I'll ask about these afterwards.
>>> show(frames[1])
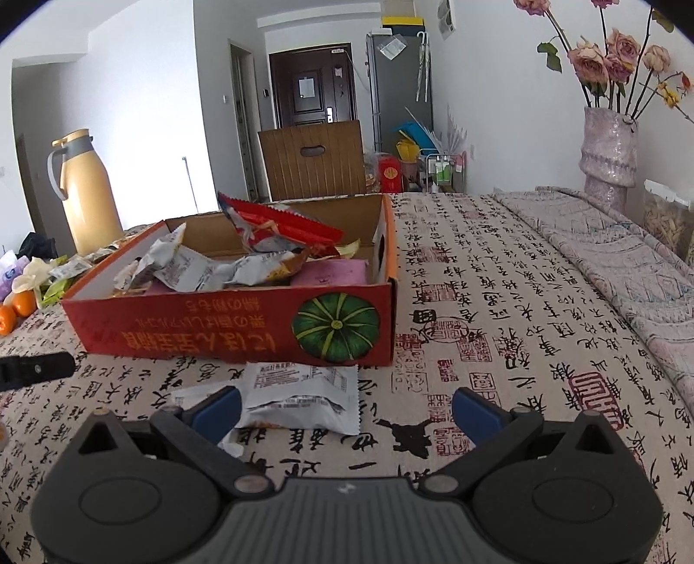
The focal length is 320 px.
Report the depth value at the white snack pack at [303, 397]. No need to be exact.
185 millimetres
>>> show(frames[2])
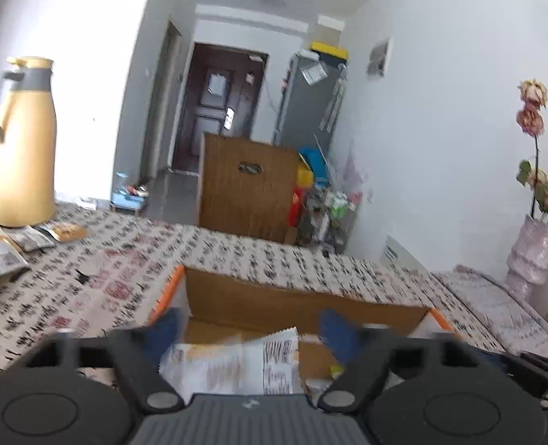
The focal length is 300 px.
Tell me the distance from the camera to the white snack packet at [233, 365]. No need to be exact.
199 millimetres
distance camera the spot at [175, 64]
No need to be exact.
3470 millimetres
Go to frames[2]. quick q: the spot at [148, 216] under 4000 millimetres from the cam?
Yes
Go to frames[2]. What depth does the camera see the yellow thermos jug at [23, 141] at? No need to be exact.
362 millimetres
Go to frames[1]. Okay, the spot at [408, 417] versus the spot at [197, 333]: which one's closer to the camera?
The spot at [408, 417]
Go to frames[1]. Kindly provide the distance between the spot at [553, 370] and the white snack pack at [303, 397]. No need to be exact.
180 millimetres
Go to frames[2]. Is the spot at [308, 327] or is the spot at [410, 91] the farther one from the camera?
The spot at [410, 91]
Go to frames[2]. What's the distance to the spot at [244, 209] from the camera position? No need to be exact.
1131 millimetres
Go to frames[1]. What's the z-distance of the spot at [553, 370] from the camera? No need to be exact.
205 millimetres
